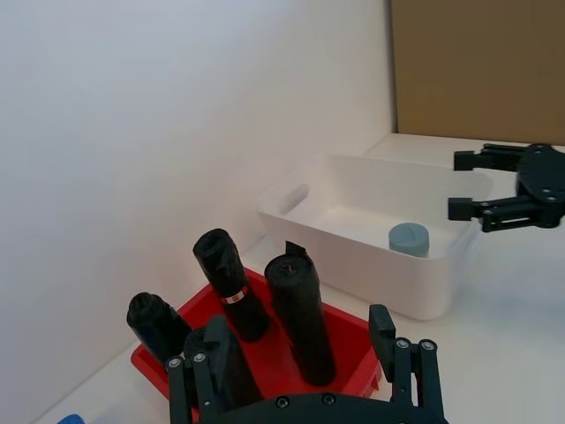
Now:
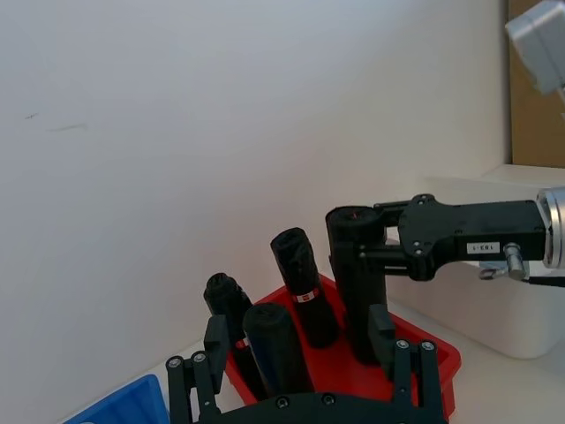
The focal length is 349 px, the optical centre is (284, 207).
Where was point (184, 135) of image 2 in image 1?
[68, 132]
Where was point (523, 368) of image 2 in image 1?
[429, 327]
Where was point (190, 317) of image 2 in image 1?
[104, 334]
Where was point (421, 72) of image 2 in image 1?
[319, 49]
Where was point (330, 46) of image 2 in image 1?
[229, 21]
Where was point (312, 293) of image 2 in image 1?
[241, 293]
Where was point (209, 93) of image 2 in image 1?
[95, 78]
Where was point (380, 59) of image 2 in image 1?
[280, 36]
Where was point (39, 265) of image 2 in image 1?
out of view
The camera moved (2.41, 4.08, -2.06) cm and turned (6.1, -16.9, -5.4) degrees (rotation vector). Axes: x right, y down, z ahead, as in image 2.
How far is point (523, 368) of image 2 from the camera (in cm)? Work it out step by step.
Match in image 1: (429, 327)
Lens distortion: small
Corrected for the turn = (429, 327) rotated by (-6.1, 16.9, 5.4) degrees = (565, 422)
Disparity in y = 422 − 368 = 54 px
Pixels from centre = 422 − 207 = 215 px
Depth = (focal length × move down − pixels from centre × move ahead) ÷ disparity = (349 × 4.08 − 215 × (-2.06)) ÷ 54 = (1423.92 − (-442.9)) ÷ 54 = 1866.82 ÷ 54 = 34.6 cm
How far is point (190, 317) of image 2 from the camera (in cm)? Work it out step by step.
Match in image 1: (104, 334)
Lens distortion: small
Corrected for the turn = (104, 334) rotated by (-6.1, 16.9, 5.4) degrees = (204, 350)
Disparity in y = 350 − 317 = 33 px
Pixels from centre = 350 − 207 = 143 px
Depth = (focal length × move down − pixels from centre × move ahead) ÷ disparity = (349 × 4.08 − 143 × (-2.06)) ÷ 33 = (1423.92 − (-294.58)) ÷ 33 = 1718.5 ÷ 33 = 52.1 cm
